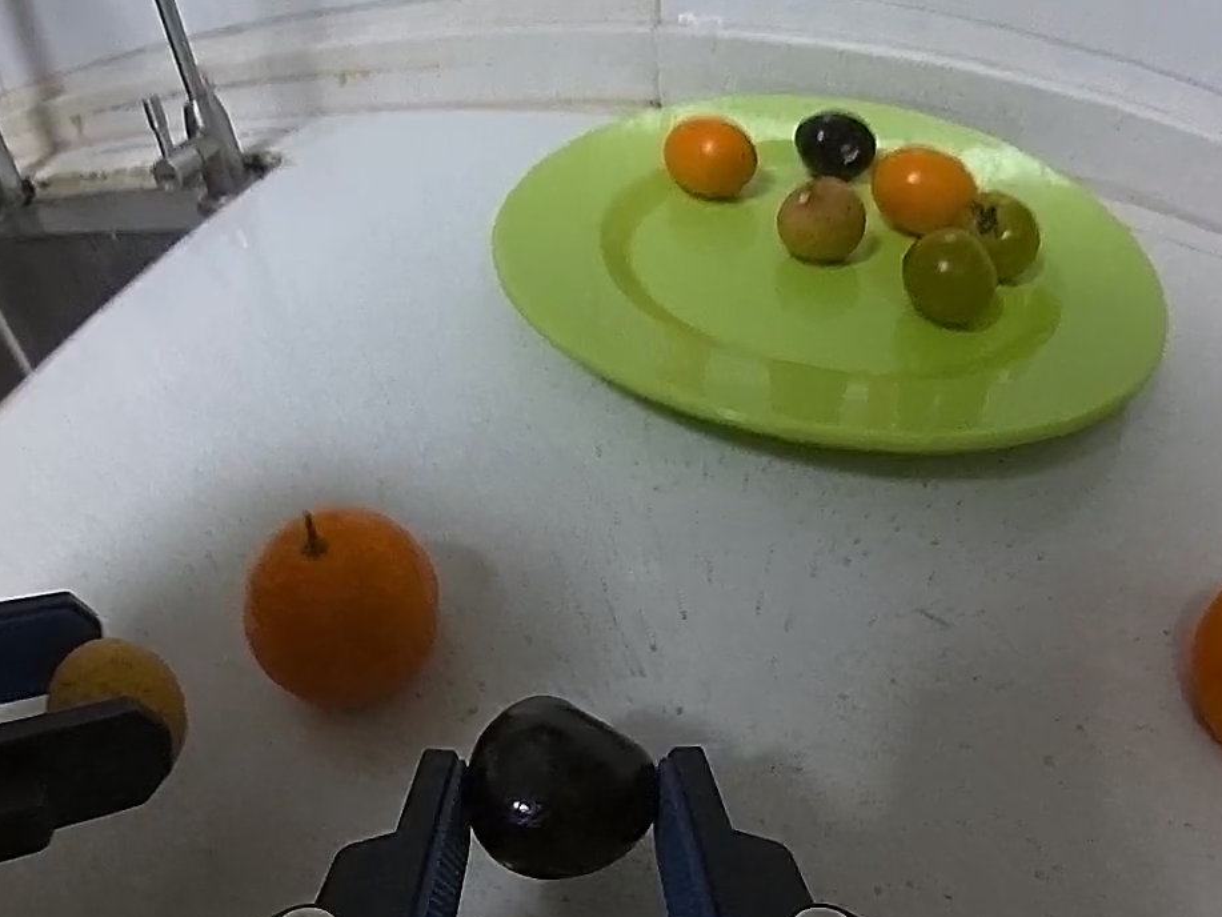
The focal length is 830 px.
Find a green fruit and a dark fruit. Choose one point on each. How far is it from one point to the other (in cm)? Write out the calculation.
Green fruit: pixel (952, 275), depth ≈ 20.2 cm
Dark fruit: pixel (560, 792), depth ≈ 11.0 cm
Gap in the image plane ≈ 15.5 cm
Depth gap = 20.2 - 11.0 = 9.2 cm
Distance = sqrt(gap in the image plane^2 + depth gap^2) = sqrt(15.5^2 + 9.2^2) = 18.0 cm
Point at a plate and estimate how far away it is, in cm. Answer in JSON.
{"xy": [678, 293], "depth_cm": 23.6}
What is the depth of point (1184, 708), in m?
0.14
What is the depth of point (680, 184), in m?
0.27
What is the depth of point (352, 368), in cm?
24.1
